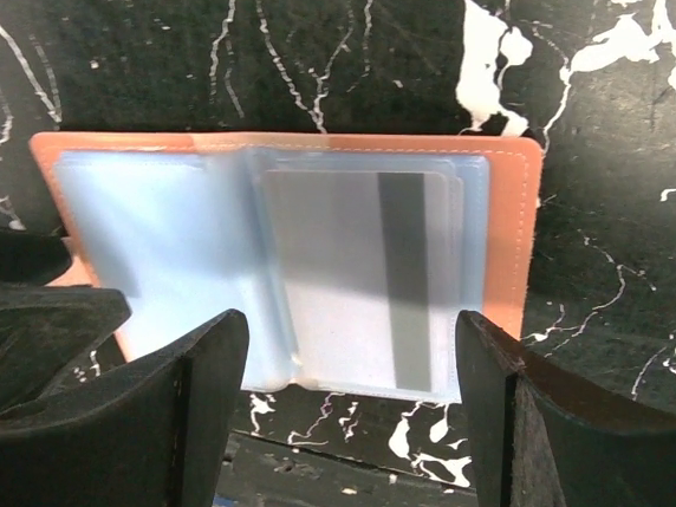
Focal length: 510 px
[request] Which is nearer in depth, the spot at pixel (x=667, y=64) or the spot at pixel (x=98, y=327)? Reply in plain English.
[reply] Between the spot at pixel (x=667, y=64) and the spot at pixel (x=98, y=327), the one that comes first in depth is the spot at pixel (x=667, y=64).
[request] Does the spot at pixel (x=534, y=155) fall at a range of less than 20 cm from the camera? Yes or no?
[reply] yes
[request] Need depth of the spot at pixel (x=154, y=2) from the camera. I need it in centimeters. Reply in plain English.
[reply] Relative to the camera, the spot at pixel (x=154, y=2) sits at a depth of 14.3 cm.
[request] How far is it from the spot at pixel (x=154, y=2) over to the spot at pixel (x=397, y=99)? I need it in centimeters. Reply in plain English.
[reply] distance from the spot at pixel (x=154, y=2) to the spot at pixel (x=397, y=99) is roughly 7.1 cm
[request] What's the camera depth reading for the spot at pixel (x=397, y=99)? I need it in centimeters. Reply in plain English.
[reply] Looking through the camera, the spot at pixel (x=397, y=99) is about 13.9 cm away.
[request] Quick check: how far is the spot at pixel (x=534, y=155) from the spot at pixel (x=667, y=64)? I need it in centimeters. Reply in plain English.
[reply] Straight-line distance, the spot at pixel (x=534, y=155) to the spot at pixel (x=667, y=64): 3.7 cm.
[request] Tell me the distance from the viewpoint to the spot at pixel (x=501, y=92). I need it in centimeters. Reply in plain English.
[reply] In this image, the depth of the spot at pixel (x=501, y=92) is roughly 13.1 cm.
